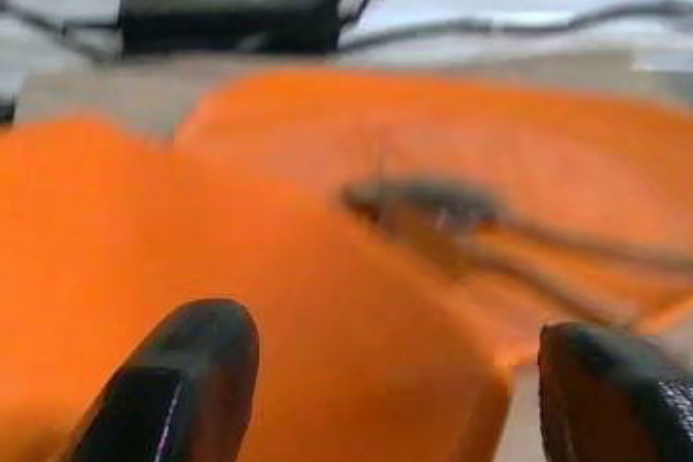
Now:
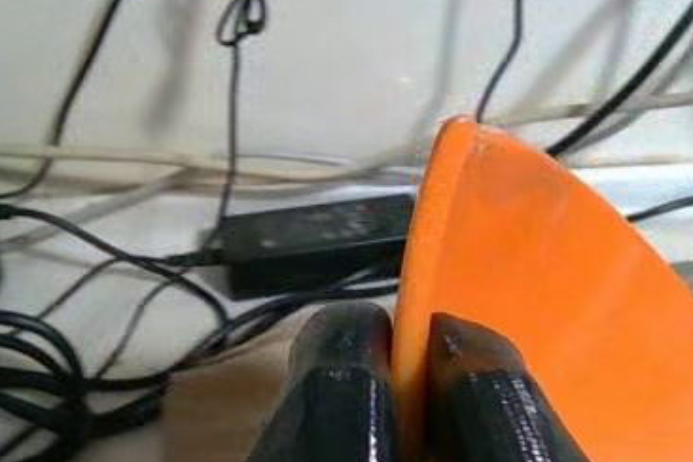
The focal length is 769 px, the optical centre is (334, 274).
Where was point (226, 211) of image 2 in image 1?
out of view
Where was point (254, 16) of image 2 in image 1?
out of view
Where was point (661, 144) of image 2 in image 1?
out of view
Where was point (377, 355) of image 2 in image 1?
on the gripper
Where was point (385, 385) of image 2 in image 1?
on the gripper
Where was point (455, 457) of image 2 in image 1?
on the gripper
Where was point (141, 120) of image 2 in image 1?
out of view
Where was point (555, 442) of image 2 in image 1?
on the gripper
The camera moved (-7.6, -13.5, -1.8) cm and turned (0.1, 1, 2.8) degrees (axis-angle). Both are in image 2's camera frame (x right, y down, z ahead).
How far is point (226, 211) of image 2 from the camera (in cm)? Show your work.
In image 1: out of view, so can't triangulate
Estimated depth ≈ 50.6 cm
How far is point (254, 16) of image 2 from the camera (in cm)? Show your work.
In image 1: out of view, so can't triangulate
Estimated depth ≈ 38.5 cm
